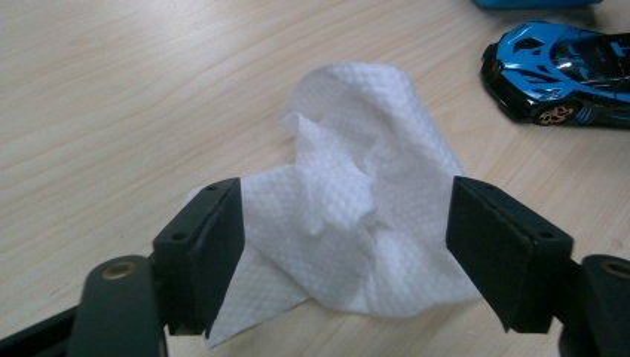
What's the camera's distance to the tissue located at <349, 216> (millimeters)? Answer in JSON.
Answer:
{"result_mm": 109}
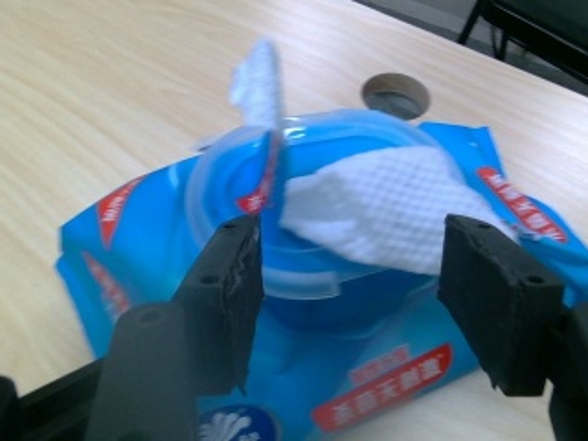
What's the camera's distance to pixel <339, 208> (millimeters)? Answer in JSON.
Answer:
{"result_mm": 131}
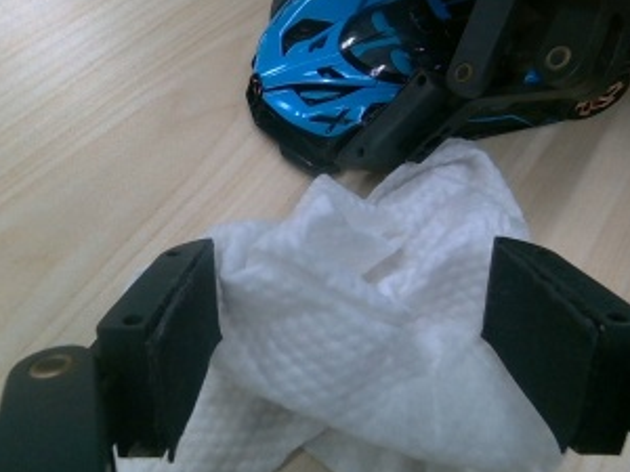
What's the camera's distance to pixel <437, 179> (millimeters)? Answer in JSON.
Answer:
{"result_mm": 123}
